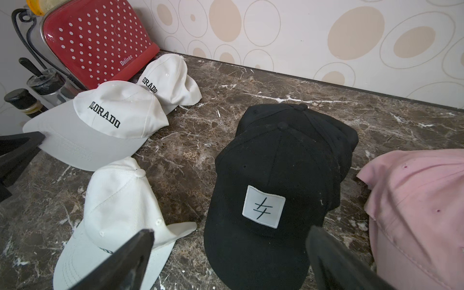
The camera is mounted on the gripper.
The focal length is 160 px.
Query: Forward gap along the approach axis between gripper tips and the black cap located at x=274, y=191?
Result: 9.3 centimeters
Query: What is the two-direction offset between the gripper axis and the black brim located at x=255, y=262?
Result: 3.2 centimeters to the right and 14.9 centimeters down
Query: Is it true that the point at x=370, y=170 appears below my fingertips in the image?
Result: No
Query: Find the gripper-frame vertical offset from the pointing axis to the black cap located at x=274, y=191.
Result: 5.1 centimeters down
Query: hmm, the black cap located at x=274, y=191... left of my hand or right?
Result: Right
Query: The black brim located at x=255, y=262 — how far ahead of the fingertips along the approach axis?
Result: 7.0 centimeters
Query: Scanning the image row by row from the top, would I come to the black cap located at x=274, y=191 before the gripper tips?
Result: Yes
